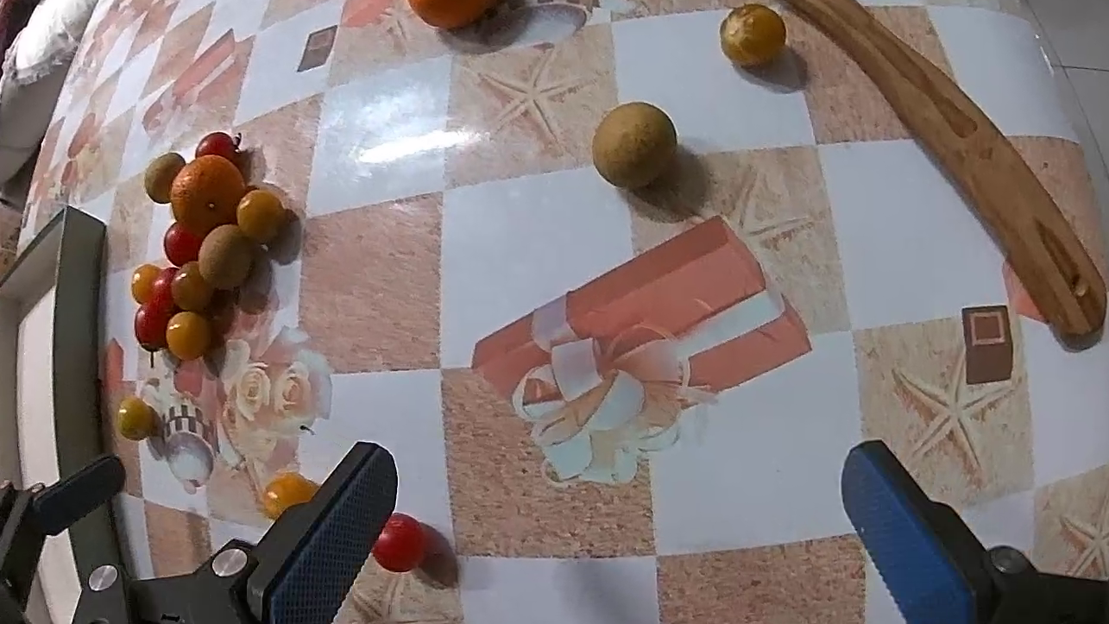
If this picture were rotated 90 degrees clockwise, which of the small orange-yellow fruit near (753, 34) or the round brown fruit near (635, 144) would be further left?
a) the small orange-yellow fruit
b) the round brown fruit
=> b
With x growing to the right, is centre_x minus the small orange-yellow fruit near (753, 34)'s x less than zero?
a) no
b) yes
=> b
